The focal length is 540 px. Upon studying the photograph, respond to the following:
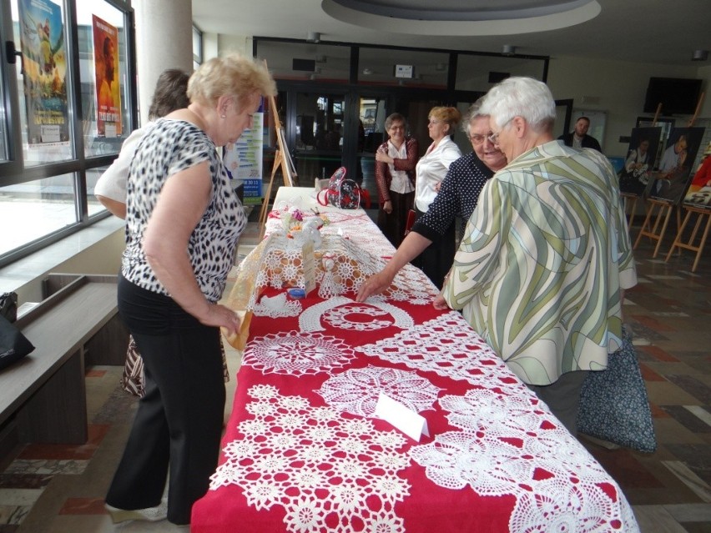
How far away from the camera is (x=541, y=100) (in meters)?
1.47

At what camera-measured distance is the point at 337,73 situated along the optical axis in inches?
349

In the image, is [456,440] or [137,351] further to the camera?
[137,351]

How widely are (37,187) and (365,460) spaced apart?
3307 mm

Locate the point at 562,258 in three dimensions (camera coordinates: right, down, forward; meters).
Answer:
(0.52, -0.02, 1.36)

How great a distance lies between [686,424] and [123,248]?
3.77 metres

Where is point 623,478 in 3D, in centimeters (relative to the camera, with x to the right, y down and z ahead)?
(112, 88, 224)

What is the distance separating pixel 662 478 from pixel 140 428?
82.1 inches

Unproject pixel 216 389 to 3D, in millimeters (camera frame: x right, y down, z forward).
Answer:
(-382, 339, 1473)

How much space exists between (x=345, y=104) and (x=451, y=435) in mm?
8409

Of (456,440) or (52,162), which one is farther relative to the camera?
(52,162)

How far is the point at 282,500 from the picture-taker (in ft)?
2.74

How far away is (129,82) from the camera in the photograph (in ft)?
16.3

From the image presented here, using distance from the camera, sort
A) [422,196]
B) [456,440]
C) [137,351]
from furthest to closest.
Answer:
[422,196], [137,351], [456,440]

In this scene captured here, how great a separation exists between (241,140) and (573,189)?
264 inches

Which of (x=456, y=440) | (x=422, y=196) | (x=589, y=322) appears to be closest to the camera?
(x=456, y=440)

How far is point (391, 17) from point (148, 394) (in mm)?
7137

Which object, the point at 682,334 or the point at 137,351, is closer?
the point at 137,351

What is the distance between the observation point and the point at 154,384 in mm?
1576

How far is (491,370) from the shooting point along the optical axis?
1.34 m

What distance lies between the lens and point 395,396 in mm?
1183

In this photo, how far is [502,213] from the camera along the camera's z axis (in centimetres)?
134

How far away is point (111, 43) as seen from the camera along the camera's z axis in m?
4.32
